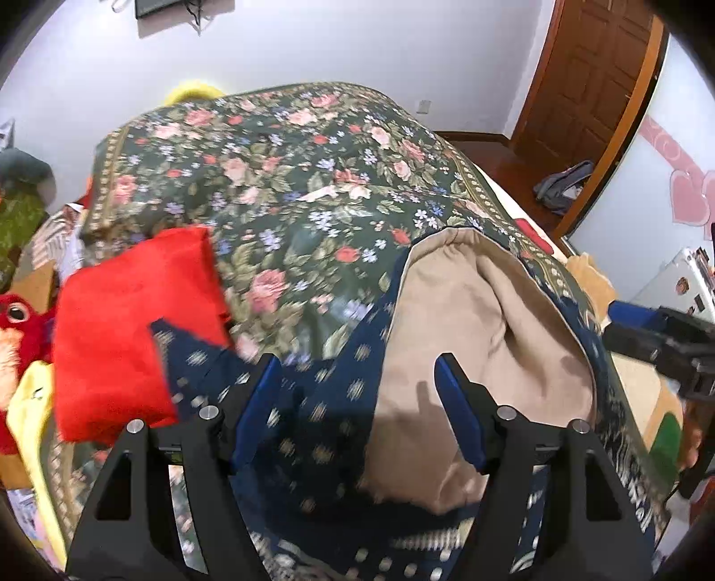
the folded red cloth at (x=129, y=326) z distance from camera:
204mm.
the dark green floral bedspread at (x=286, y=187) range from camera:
375mm.
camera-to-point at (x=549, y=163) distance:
1448mm.
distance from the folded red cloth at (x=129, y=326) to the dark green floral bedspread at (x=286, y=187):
282mm.
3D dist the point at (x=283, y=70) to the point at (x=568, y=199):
1615mm.
